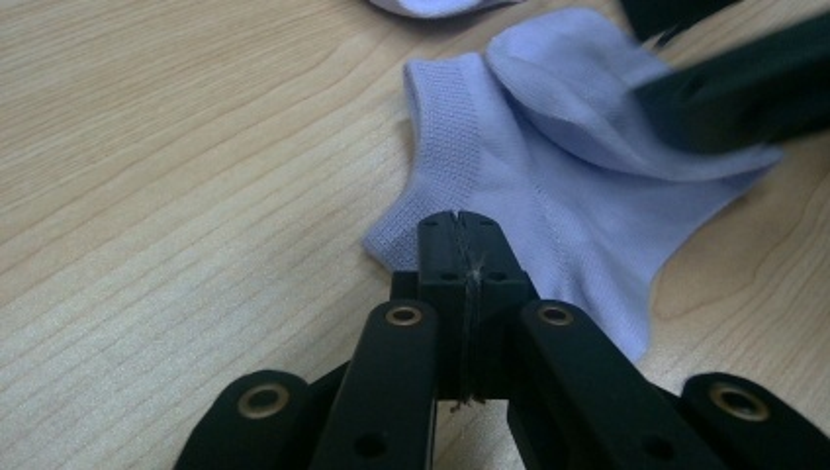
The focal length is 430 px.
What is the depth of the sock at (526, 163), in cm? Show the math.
Actual size ≈ 8.6 cm
Endpoints: (406, 79), (664, 261)
Size in pixels = √((664 - 406)² + (261 - 79)²) = 316 px
Distance = focal length × actual size / size in pixels = 430 × 8.6 / 316 = 11.7 cm
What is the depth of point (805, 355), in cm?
11.1
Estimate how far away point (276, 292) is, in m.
0.107
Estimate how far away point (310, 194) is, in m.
0.120
